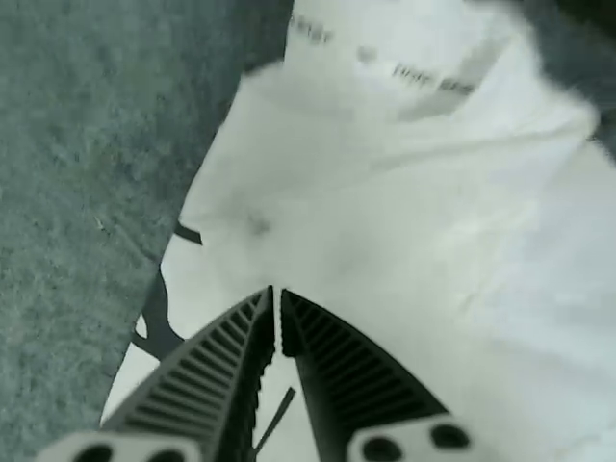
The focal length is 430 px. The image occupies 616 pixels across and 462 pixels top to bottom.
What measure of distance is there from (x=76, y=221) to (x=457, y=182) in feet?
0.548

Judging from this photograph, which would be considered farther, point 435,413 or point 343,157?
point 343,157

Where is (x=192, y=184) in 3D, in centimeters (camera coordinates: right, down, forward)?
(-4.8, -2.0, 18.5)

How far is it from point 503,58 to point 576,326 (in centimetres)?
10.1

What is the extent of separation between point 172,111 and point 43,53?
0.069 metres

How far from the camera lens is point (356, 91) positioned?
16.8 centimetres

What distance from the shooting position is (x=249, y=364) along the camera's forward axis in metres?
0.100

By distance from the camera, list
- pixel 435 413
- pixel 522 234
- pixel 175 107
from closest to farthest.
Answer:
pixel 435 413, pixel 522 234, pixel 175 107

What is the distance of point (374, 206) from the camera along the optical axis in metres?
0.169

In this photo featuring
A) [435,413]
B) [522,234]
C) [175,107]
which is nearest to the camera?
[435,413]

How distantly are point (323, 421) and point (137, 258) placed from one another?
5.48 inches

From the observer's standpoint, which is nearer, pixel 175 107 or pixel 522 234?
pixel 522 234

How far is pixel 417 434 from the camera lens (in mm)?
72

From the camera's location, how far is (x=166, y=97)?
0.186 meters

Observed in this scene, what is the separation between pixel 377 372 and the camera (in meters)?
0.091

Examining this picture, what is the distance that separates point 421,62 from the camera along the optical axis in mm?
162

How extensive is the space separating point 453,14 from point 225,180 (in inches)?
4.20

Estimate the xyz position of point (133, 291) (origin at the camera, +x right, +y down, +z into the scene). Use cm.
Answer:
(-7.8, 2.7, 19.7)

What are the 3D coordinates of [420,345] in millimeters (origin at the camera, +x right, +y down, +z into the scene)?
(44, 44, 170)

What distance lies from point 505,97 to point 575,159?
0.033 m

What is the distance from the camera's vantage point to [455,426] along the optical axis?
73mm

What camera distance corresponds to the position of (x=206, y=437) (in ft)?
0.248

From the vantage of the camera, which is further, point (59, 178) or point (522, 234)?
point (59, 178)
